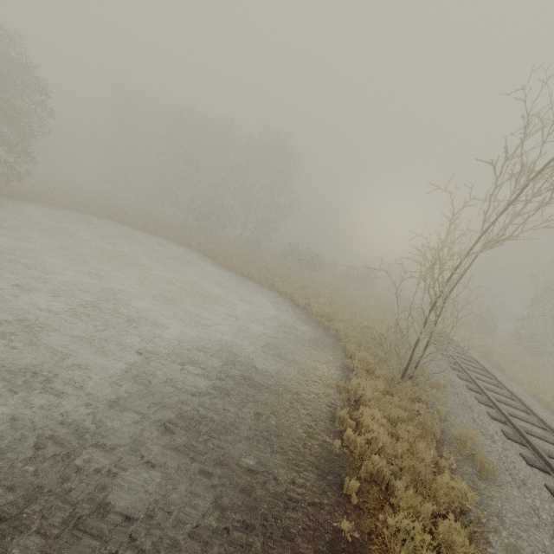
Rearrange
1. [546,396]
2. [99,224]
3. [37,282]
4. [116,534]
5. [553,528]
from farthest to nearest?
[99,224]
[546,396]
[37,282]
[553,528]
[116,534]

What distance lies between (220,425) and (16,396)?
11.9 feet

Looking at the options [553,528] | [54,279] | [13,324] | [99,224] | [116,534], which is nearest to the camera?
[116,534]

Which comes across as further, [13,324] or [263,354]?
[263,354]

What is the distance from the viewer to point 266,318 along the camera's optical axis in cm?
1320

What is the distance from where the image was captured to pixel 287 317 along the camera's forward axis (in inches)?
572

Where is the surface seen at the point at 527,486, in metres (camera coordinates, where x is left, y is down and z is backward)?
(-5.23, 4.36, -5.78)

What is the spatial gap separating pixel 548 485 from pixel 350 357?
21.2ft

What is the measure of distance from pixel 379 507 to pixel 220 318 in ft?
26.8

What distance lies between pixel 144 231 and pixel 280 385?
962 inches

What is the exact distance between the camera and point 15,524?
3.21 m

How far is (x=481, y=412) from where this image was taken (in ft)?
28.2

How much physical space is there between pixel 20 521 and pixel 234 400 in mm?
3883

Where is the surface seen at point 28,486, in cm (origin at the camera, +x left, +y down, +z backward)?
(322, 273, -360)

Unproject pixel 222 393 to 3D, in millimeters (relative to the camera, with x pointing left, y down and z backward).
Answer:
(1310, 2819, -6707)

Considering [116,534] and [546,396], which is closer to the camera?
[116,534]

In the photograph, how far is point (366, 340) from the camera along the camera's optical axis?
13.4 m

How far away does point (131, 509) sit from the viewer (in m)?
3.71

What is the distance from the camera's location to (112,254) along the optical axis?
15.9 meters

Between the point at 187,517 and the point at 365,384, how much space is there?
643 cm

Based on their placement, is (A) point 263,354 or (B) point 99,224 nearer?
(A) point 263,354
